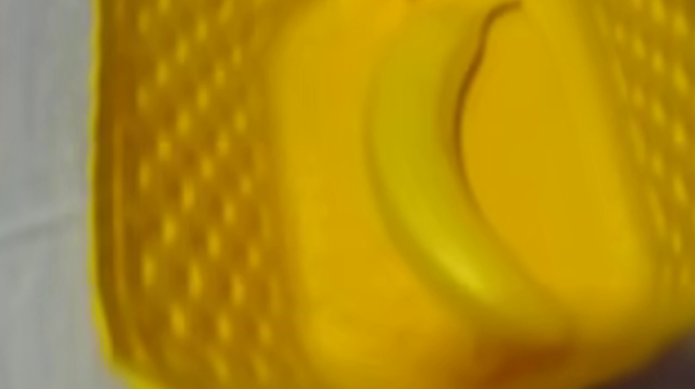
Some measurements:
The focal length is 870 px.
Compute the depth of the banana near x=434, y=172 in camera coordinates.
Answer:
About 31.7 centimeters.
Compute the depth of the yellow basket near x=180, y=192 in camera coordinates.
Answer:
About 27.7 centimeters.
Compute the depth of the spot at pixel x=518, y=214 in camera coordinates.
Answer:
About 30.7 centimeters.
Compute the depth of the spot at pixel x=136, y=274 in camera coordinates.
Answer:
About 23.7 centimeters.
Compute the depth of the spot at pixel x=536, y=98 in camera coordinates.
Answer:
About 32.2 centimeters.
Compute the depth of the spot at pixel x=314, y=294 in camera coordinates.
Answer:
About 31.3 centimeters.
